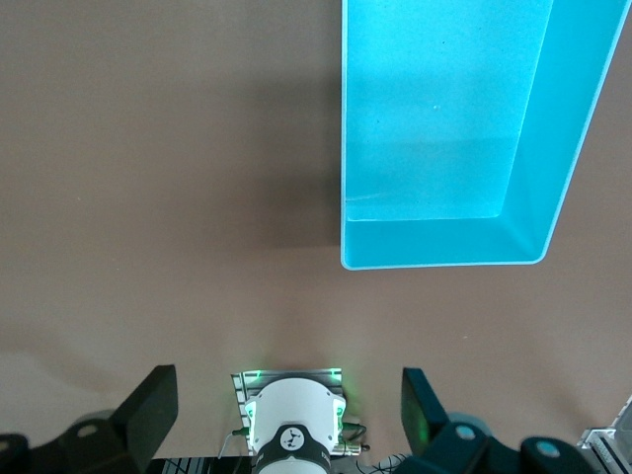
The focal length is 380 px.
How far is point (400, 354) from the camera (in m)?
0.661
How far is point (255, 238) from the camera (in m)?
0.533
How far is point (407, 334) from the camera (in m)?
0.637
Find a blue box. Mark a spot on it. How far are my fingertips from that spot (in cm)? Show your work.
Where the fingertips would meet: pixel (293, 377), depth ≈ 16.4 cm
Blue box: pixel (470, 94), depth ≈ 44.6 cm
Forward = object depth - fingertip depth = 44.6 - 16.4 = 28.2 cm
Right of the fingertips ≈ 18.9 cm
Down from the fingertips ≈ -22.9 cm
Straight-line distance = √(forward² + right² + down²) = √(28.2² + 18.9² + (-22.9)²) = 40.9 cm
